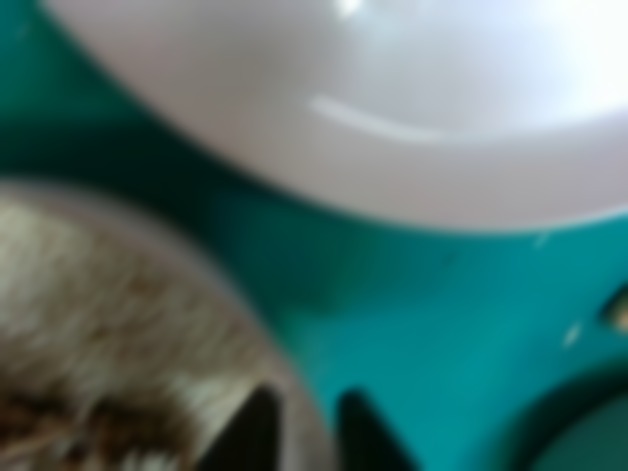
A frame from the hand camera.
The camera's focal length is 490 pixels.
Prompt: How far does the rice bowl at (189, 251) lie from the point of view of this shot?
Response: Relative to the camera, the rice bowl at (189, 251) sits at a depth of 100 mm.

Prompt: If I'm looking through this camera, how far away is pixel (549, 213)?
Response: The camera is separated from pixel (549, 213) by 97 mm.

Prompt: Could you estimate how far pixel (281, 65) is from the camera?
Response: The distance between the lens and pixel (281, 65) is 94 mm.

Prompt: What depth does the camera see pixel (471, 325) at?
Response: From the look of it, pixel (471, 325) is 122 mm from the camera.

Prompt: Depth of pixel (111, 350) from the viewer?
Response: Pixel (111, 350) is at a depth of 99 mm.

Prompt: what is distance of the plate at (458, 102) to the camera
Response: Looking through the camera, the plate at (458, 102) is about 100 mm away.

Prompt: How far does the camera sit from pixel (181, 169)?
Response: From the lens, pixel (181, 169) is about 102 mm away.

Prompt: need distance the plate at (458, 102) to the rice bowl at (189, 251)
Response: A string stretched from the plate at (458, 102) to the rice bowl at (189, 251) would measure 63 mm.

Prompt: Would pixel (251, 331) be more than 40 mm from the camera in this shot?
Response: Yes

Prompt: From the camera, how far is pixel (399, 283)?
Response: Relative to the camera, pixel (399, 283) sits at a depth of 116 mm.

